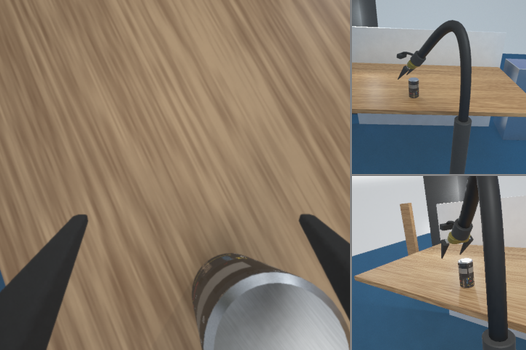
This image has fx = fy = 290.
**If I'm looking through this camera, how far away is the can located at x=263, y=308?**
Approximately 13.0 centimetres.

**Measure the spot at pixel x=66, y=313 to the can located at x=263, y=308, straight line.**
Approximately 18.2 centimetres.

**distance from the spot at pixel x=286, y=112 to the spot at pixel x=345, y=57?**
Approximately 8.2 centimetres.

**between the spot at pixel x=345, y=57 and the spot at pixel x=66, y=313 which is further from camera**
The spot at pixel x=345, y=57.

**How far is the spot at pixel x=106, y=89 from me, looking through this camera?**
Approximately 28.1 centimetres.

